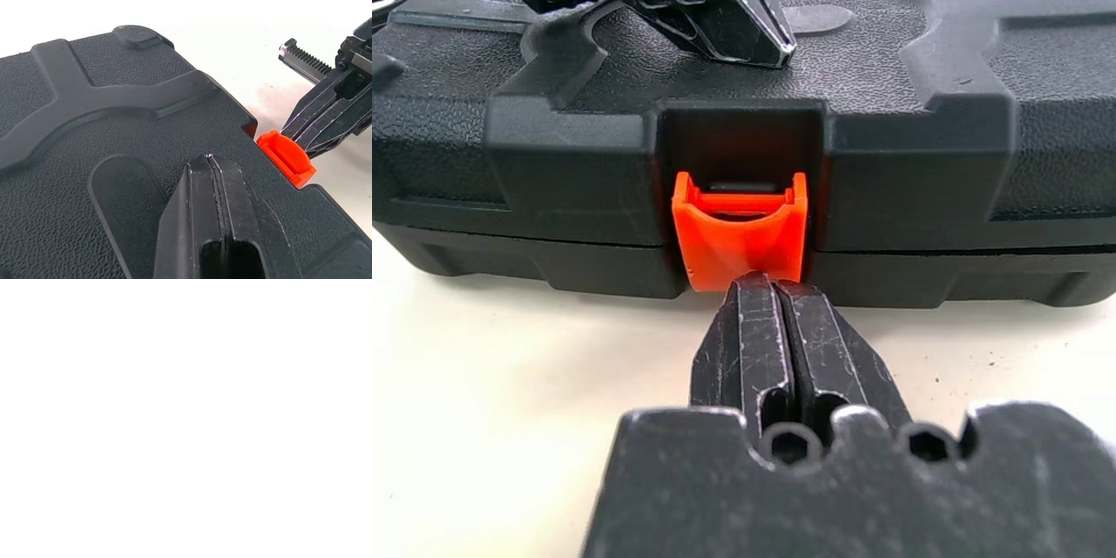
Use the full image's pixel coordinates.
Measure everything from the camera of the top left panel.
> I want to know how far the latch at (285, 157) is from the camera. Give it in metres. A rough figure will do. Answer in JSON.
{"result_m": 0.12}
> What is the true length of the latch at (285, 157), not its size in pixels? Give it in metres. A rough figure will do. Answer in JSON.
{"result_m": 0.03}
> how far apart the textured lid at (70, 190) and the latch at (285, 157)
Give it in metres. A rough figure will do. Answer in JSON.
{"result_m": 0.09}
